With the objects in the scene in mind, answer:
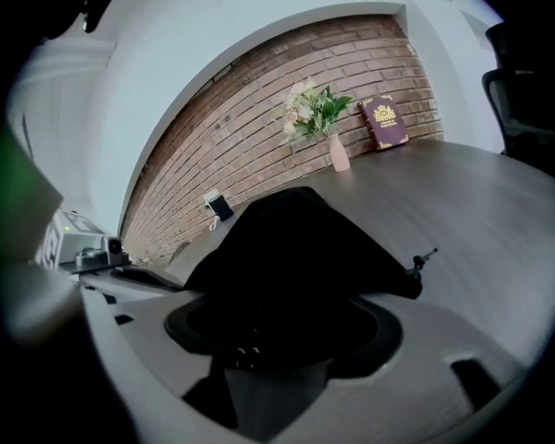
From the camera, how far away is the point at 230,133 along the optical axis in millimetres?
589

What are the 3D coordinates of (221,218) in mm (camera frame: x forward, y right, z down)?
(622, -282, 8)

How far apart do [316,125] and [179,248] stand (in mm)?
1507

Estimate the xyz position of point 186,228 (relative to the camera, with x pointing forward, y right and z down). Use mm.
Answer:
(1029, -825, 100)

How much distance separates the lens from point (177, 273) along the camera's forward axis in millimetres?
347

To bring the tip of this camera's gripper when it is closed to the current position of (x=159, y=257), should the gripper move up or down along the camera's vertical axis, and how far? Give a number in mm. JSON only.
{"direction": "down", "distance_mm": 557}

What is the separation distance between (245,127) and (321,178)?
44.6 cm

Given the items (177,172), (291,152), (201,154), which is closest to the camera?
(291,152)

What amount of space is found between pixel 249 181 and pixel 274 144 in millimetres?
242

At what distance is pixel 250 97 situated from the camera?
0.484 meters

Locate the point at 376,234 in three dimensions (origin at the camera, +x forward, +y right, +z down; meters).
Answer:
(0.147, 0.129, 0.022)

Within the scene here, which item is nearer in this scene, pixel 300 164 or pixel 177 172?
pixel 300 164

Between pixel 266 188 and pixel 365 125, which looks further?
pixel 266 188

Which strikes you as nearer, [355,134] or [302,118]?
[302,118]

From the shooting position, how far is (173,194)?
870 mm

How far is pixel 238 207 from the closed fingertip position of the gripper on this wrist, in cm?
66.2

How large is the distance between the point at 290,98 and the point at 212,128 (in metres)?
0.499

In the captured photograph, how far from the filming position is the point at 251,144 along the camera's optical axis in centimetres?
60.0

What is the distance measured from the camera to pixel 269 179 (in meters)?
0.675

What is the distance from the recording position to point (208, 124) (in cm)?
57.6

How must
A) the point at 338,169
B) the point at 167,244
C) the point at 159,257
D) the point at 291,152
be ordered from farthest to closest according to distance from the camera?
the point at 159,257 > the point at 167,244 > the point at 291,152 > the point at 338,169

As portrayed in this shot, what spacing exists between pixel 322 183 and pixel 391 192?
23.8 centimetres

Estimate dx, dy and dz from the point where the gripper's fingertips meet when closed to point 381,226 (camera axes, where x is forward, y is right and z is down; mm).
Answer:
(46, 149, -40)

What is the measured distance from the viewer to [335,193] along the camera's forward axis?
11.97 inches

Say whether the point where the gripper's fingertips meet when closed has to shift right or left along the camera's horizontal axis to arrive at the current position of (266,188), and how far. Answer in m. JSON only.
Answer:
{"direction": "left", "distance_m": 0.055}

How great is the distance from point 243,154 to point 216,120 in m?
0.248

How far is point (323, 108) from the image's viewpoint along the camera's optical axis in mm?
319
